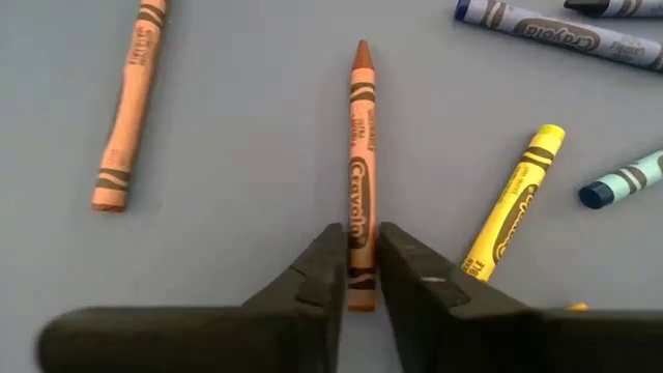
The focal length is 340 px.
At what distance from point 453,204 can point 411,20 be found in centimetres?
6.9

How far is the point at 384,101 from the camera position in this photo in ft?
0.39

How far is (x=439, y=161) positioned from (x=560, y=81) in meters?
0.05

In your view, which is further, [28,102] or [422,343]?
[28,102]

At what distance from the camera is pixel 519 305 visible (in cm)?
6.0

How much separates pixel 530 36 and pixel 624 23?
0.04 m

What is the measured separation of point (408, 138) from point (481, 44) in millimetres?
45

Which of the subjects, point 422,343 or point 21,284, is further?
point 21,284

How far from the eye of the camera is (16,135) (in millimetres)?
118

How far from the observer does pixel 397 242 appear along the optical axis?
0.09 m

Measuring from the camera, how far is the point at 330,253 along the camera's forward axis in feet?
0.27

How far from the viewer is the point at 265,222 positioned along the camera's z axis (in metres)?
0.11

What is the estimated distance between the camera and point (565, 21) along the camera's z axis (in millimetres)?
117

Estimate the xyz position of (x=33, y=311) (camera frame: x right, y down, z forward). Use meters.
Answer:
(-0.095, 0.040, 0.107)

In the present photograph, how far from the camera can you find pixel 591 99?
0.12 meters

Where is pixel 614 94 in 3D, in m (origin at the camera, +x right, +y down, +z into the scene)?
(0.100, -0.032, 0.117)

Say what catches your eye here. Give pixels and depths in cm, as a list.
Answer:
- brown crayon (361, 165): 10.7 cm
- peach crayon (127, 104): 11.1 cm
- yellow crayon (515, 202): 10.6 cm
